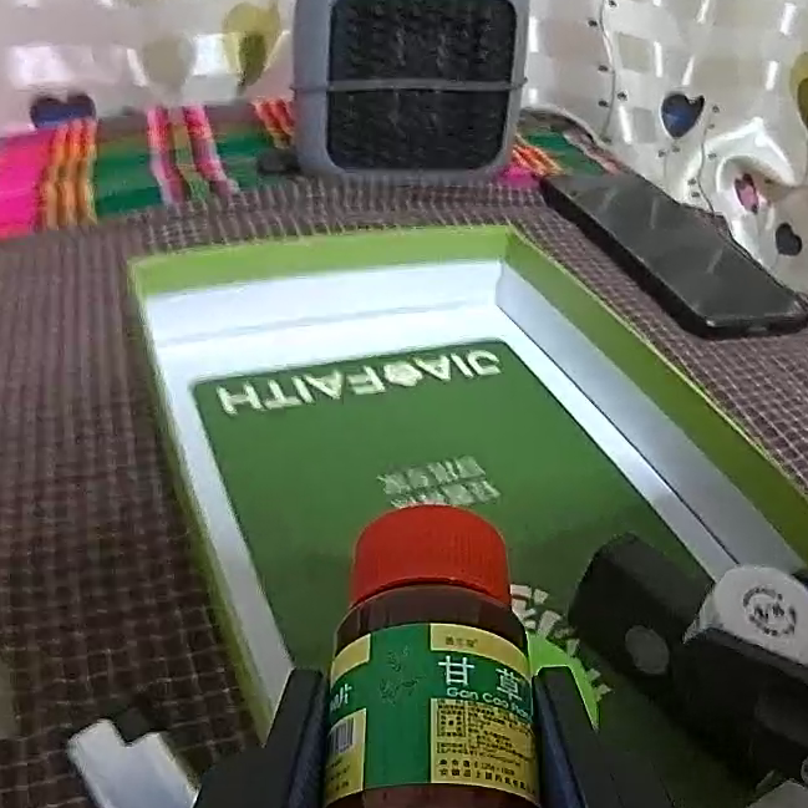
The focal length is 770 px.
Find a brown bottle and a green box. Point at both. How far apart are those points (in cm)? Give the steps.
Brown bottle: at (433, 707), depth ≈ 9.6 cm
Green box: at (552, 296), depth ≈ 26.6 cm
Difference across the image ≈ 10.8 cm
Depth difference = 26.6 - 9.6 = 17.0 cm
Total distance = √(difference across the image² + depth difference²) = √(10.8² + 17.0²) = 20.1 cm
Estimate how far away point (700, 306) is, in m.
0.309
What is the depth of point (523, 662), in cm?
10.9
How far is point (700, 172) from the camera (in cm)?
63.1
